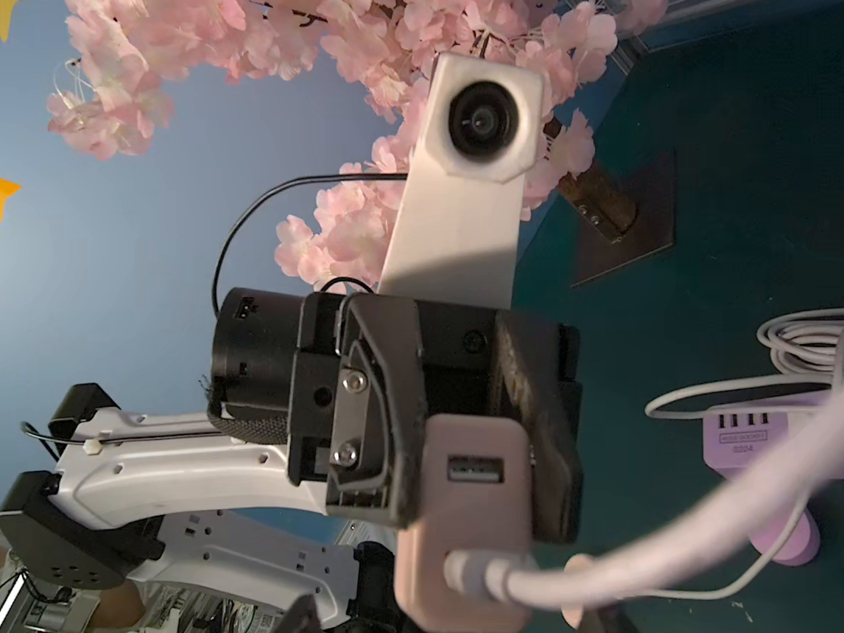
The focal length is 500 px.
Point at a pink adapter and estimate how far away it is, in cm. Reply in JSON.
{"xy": [459, 536], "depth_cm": 11.1}
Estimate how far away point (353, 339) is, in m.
0.168
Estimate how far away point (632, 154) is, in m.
0.682
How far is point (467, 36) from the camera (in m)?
0.397
